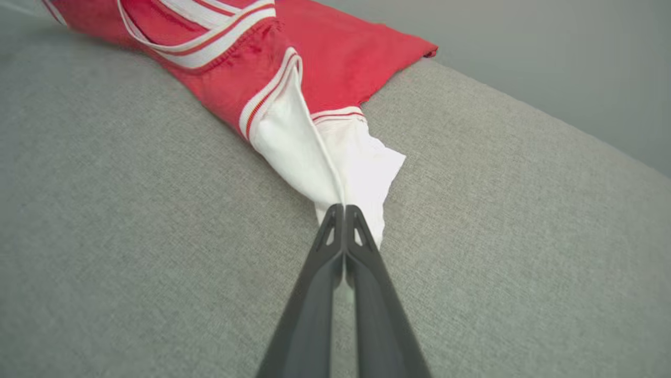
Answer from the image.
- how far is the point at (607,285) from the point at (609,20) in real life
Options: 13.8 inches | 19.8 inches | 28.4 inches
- 13.8 inches
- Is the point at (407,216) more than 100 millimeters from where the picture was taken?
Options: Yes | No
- Yes
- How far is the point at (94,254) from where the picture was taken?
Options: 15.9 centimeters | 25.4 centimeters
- 15.9 centimeters
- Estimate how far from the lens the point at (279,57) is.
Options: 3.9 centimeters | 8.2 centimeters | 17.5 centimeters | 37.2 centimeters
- 17.5 centimeters
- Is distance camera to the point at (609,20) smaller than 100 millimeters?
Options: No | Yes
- No
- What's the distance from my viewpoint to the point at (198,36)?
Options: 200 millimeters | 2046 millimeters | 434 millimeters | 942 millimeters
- 200 millimeters
